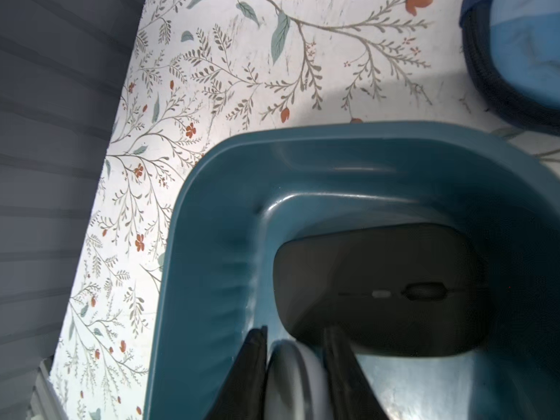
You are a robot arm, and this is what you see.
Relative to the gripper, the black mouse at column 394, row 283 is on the right.
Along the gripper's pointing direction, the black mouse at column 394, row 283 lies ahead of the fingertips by 22 mm.
